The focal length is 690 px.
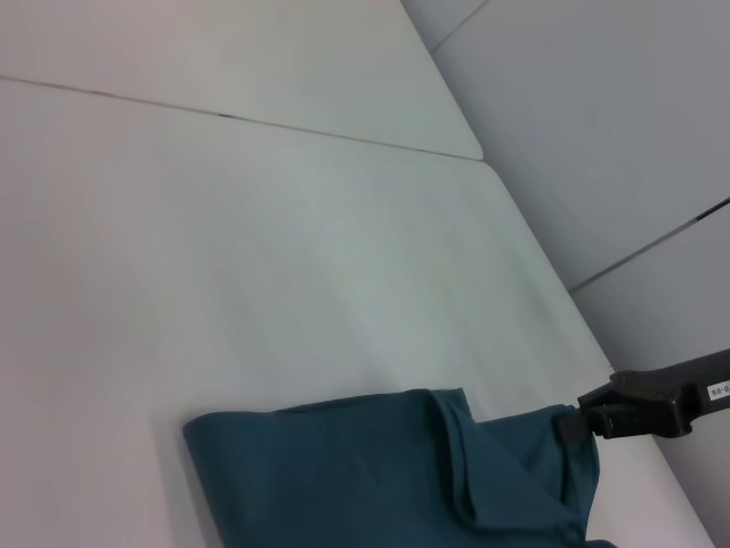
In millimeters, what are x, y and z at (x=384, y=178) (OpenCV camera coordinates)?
(26, -97, 672)

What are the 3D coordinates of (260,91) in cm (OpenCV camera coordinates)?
(-8.2, -15.9, 59.1)

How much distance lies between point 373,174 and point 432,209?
86mm

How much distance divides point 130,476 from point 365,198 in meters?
0.36

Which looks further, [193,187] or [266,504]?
[193,187]

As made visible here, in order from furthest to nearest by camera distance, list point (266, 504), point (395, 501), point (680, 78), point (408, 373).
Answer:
point (680, 78)
point (408, 373)
point (395, 501)
point (266, 504)

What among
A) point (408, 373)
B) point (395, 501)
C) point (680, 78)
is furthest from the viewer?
point (680, 78)

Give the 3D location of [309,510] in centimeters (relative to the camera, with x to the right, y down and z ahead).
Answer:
(-2.6, 12.5, 37.7)

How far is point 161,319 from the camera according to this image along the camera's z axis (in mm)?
390

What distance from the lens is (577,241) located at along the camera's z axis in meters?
0.87

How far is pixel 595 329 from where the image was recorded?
0.87 meters

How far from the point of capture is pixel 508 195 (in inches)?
35.19

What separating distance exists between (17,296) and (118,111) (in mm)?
166

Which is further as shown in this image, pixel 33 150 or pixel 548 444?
pixel 548 444

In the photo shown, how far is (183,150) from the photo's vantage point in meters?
0.48

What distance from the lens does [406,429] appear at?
0.47 meters

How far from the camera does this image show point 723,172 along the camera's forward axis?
771 mm

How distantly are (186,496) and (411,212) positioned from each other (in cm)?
39.6

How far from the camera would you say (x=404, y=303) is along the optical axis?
58.0 cm

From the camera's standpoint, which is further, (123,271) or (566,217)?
(566,217)

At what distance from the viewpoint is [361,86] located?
0.74 meters

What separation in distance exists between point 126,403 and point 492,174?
2.117 ft

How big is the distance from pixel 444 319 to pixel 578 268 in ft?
1.09
